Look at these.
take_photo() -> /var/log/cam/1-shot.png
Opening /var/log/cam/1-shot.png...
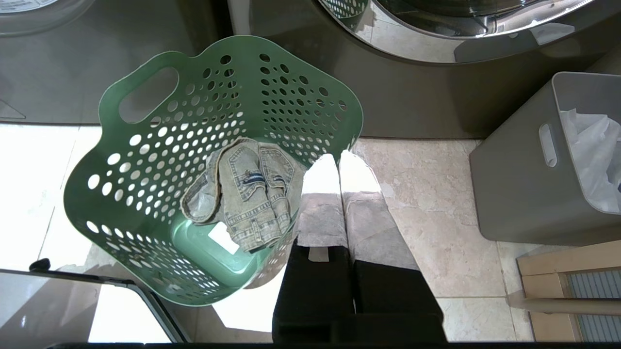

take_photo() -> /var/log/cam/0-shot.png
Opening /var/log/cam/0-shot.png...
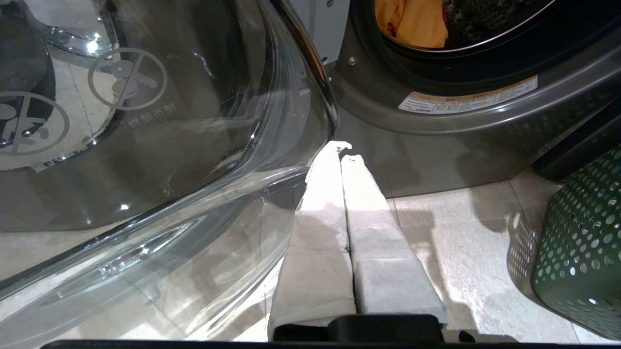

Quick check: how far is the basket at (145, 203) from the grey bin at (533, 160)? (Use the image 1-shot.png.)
27.5 in.
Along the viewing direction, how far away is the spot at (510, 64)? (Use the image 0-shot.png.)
19.5 in.
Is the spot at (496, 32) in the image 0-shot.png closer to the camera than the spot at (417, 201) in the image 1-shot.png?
Yes.
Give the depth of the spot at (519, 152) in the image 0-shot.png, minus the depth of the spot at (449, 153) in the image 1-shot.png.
-4.8 in.
